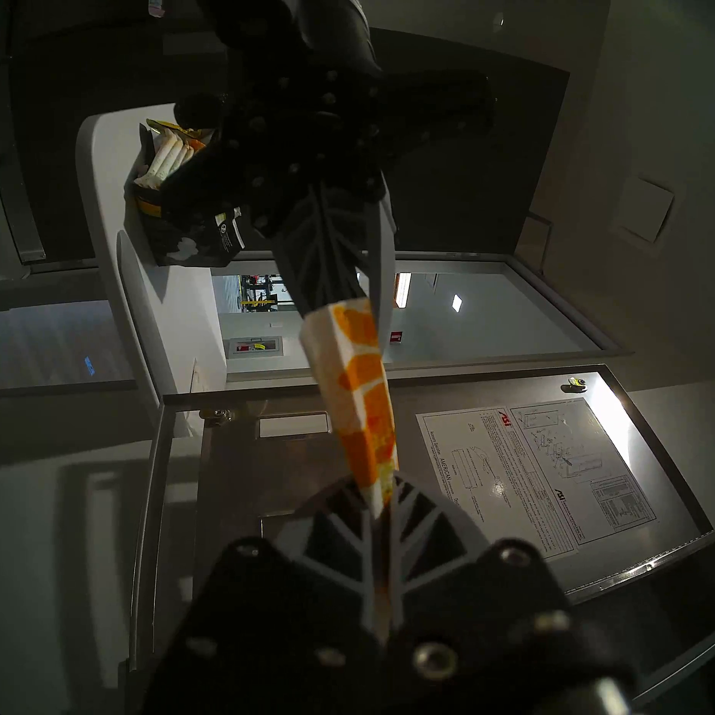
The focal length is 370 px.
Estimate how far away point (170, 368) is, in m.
0.467
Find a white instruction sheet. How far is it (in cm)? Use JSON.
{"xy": [538, 475], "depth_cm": 44.8}
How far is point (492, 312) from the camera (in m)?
2.426
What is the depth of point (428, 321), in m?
3.279
